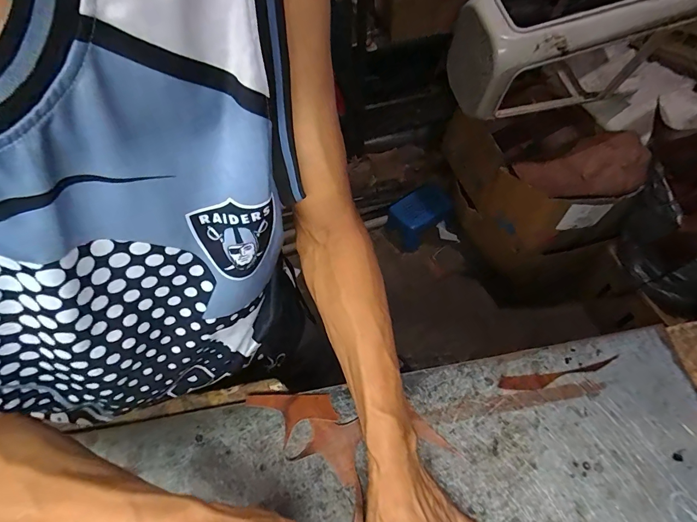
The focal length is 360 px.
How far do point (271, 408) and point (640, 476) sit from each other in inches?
15.50

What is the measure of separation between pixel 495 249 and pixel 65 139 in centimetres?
154.4

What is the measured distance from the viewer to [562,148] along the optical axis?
135.8 cm

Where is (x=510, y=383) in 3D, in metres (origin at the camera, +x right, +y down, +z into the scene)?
(0.189, 0.143, 0.425)

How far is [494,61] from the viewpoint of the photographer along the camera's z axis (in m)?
1.046

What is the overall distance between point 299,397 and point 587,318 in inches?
51.80

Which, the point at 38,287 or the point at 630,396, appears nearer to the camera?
the point at 38,287

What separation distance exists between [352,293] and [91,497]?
0.813 ft

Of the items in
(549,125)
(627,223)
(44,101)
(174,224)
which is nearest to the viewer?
(44,101)

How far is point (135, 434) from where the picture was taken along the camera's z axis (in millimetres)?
396

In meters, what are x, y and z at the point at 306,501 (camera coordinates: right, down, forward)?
(-0.043, 0.246, 0.372)

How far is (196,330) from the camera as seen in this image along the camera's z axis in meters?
0.307

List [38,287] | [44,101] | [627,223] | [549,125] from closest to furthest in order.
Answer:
[44,101] < [38,287] < [627,223] < [549,125]

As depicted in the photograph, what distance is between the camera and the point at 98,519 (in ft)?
0.835

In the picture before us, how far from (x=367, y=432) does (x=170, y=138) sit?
0.288 m

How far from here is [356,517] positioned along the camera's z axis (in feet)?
1.172

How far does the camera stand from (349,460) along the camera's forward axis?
1.272ft

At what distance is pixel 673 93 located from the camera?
1249mm

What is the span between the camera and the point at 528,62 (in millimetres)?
1009

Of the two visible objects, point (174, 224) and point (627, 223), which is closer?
point (174, 224)

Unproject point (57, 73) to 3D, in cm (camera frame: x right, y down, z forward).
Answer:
(-12.1, -7.8, 15.2)

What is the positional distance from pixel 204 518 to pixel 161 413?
0.566 ft

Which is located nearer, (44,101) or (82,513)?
(44,101)
